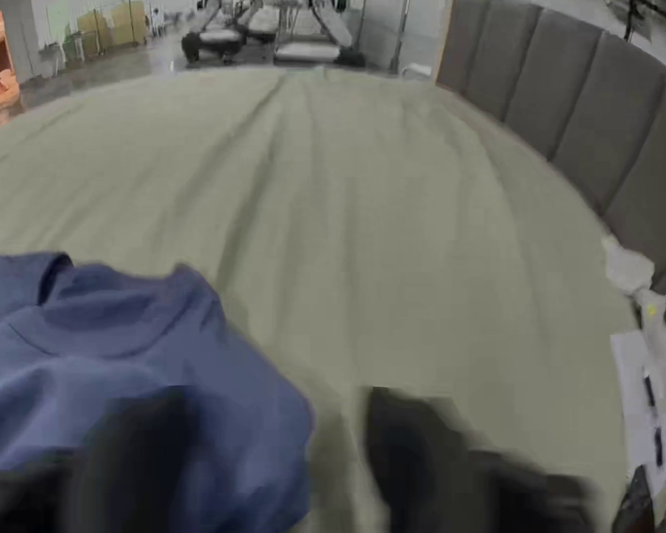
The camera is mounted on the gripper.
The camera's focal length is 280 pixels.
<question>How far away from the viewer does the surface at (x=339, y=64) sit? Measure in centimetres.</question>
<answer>173.6 cm</answer>
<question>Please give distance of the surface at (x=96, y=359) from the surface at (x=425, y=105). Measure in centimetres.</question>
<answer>64.5 cm</answer>
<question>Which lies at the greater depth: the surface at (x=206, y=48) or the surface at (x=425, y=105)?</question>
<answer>the surface at (x=206, y=48)</answer>
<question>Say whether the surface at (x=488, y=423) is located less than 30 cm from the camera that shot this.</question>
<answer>yes</answer>
